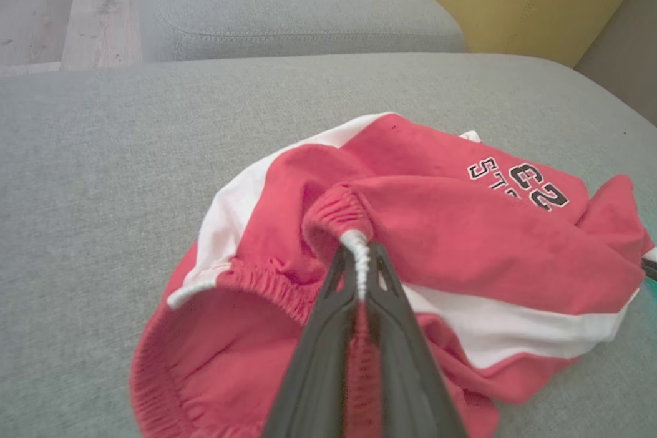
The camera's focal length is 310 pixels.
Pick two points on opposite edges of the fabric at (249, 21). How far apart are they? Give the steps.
Real size ~ 53.7 cm
Endpoints: (140, 25), (450, 16)
Size in the image = sqrt((450 - 140)**2 + (25 - 16)**2) = 310 px
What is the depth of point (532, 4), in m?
0.549
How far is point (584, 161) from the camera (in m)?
0.291
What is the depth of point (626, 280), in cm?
15.6
